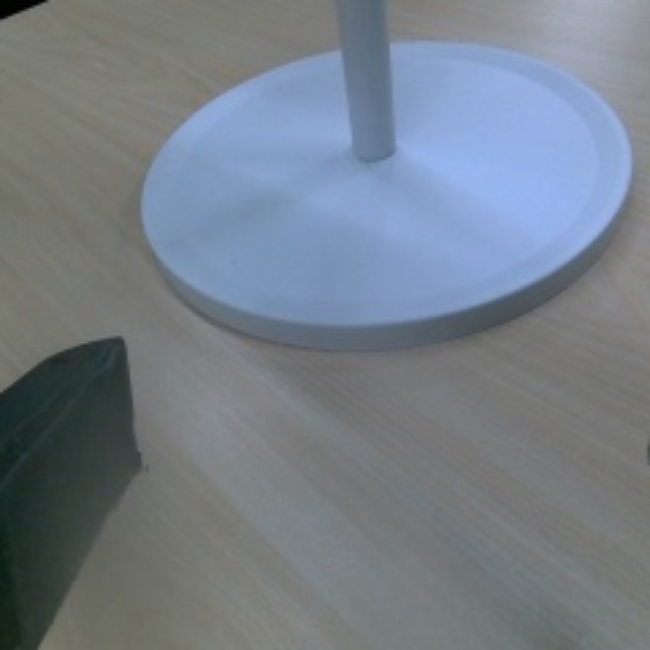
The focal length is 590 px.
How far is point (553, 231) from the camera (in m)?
0.207
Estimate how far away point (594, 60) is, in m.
0.306
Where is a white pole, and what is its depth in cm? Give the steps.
Position in the image: (366, 112)
Edge pixels: (348, 81), (391, 78)
Size in the image = sqrt((391 - 348)**2 + (81 - 78)**2) = 43 px
True size ~ 1.7 cm
Distance = focal length * true size / size in the image = 590 * 1.7 / 43 = 23.3 cm
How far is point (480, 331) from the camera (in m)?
0.195
